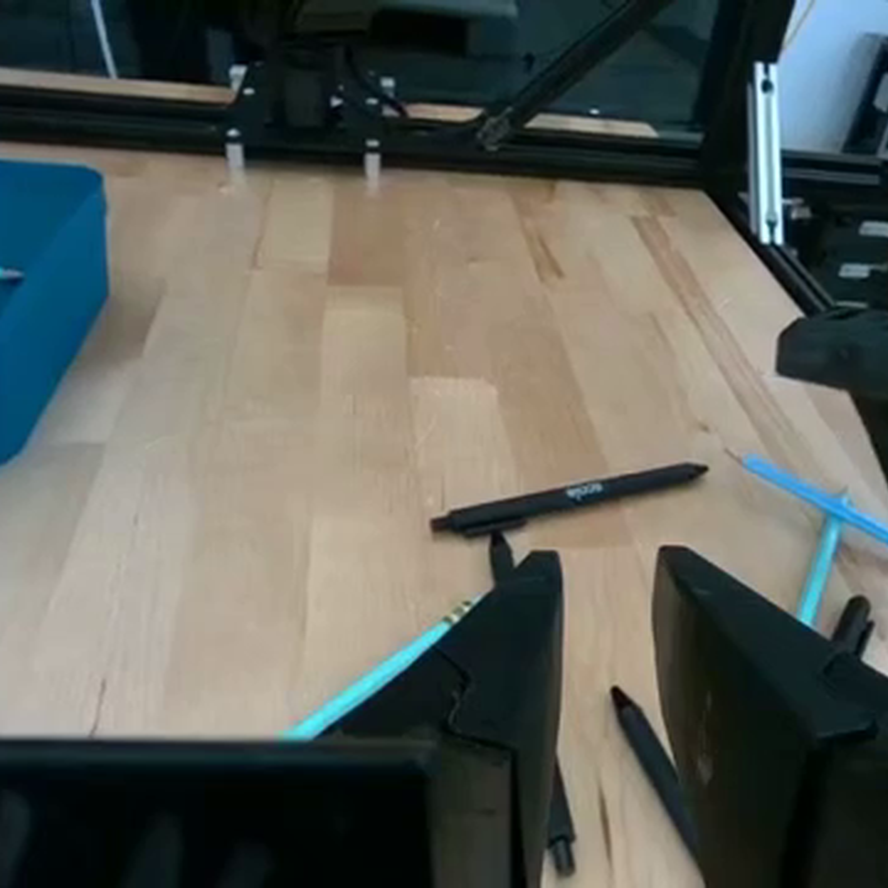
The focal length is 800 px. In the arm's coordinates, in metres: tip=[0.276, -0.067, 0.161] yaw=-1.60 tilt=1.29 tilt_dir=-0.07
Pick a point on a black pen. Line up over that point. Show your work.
Black pen: pixel (497, 516)
Where the gripper would land: below the image
Gap right in the image ≈ -0.003 m
Gap up in the image ≈ 0.191 m
Image right, in the arm's axes = (cos(yaw), sin(yaw)) = (cos(-1.60), sin(-1.60)) = (-0.029, -1.000)
Image up, in the arm's axes = (-sin(yaw), cos(yaw)) = (1.000, -0.029)
Move = gap right × image right + gap up × image up = -0.003 × (-0.029, -1.000) + 0.191 × (1.000, -0.029) = (0.191, -0.003) m
Goal = tip + move = (0.276, -0.067) + (0.191, -0.003) = (0.467, -0.070) m
Length of the move = √(0.191² + (-0.003)²) = 0.191 m
Lined up before the move (within 0.02 m)? 0.191 ≥ 0.02, so no
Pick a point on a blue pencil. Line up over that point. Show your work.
Blue pencil: pixel (763, 469)
Where the gripper would land: below the image
Gap right in the image ≈ 0.129 m
Gap up in the image ≈ 0.240 m
Image right, in the arm's axes = (cos(yaw), sin(yaw)) = (cos(-1.60), sin(-1.60)) = (-0.029, -1.000)
Image up, in the arm's axes = (-sin(yaw), cos(yaw)) = (1.000, -0.029)
Move = gap right × image right + gap up × image up = 0.129 × (-0.029, -1.000) + 0.240 × (1.000, -0.029) = (0.236, -0.136) m
Goal = tip + move = (0.276, -0.067) + (0.236, -0.136) = (0.512, -0.203) m
Length of the move = √(0.236² + (-0.136)²) = 0.272 m
Lined up before the move (within 0.02 m)? 0.272 ≥ 0.02, so no
